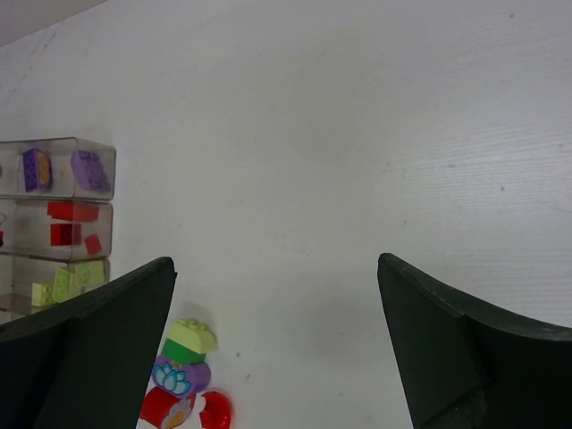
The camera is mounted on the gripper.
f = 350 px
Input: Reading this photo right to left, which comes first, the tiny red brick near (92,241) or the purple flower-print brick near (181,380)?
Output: the purple flower-print brick
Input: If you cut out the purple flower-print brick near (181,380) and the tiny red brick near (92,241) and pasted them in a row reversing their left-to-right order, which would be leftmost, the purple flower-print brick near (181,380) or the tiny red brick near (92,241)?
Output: the purple flower-print brick
